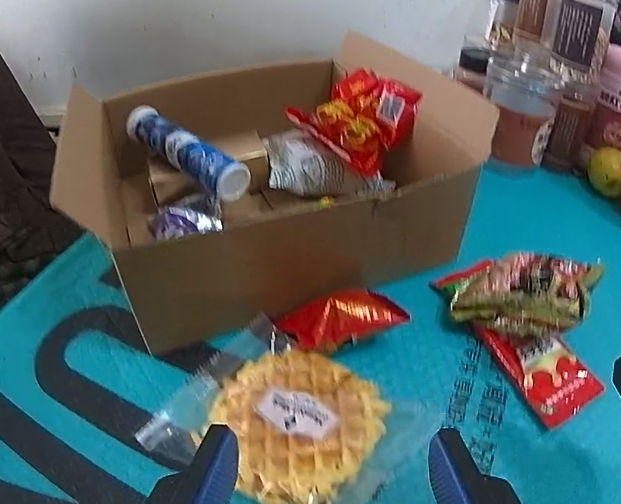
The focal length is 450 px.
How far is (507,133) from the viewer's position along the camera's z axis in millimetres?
408

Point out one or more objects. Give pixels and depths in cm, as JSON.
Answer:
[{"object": "red bag", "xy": [361, 120], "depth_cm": 35.6}, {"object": "small red packet", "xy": [342, 321], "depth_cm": 24.9}, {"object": "open cardboard box", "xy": [302, 256], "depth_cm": 25.3}, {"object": "green-and-red packet", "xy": [522, 288], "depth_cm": 24.6}, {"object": "blue-and-white tube", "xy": [188, 153], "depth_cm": 32.5}, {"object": "waffle", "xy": [306, 428], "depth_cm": 19.6}]

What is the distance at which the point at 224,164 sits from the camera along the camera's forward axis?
1.013 ft

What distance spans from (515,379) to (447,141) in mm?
171

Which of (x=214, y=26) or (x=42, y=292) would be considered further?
(x=214, y=26)

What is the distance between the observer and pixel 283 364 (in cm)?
23.0

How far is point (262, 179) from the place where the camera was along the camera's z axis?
0.380 m

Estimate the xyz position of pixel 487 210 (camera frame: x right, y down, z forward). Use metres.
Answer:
(0.160, -0.041, 0.388)

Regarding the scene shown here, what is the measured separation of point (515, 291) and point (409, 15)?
0.473 metres

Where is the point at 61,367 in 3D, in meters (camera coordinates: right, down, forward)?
(-0.162, 0.069, 0.253)

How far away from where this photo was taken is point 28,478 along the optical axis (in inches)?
7.55

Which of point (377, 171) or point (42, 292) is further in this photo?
point (377, 171)

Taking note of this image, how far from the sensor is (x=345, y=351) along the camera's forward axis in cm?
26.7

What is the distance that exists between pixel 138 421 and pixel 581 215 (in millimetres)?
430

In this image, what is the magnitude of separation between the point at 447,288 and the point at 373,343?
2.74 inches

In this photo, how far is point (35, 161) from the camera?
734mm

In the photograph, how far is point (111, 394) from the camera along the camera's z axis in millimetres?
241

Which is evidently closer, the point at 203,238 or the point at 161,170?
the point at 203,238
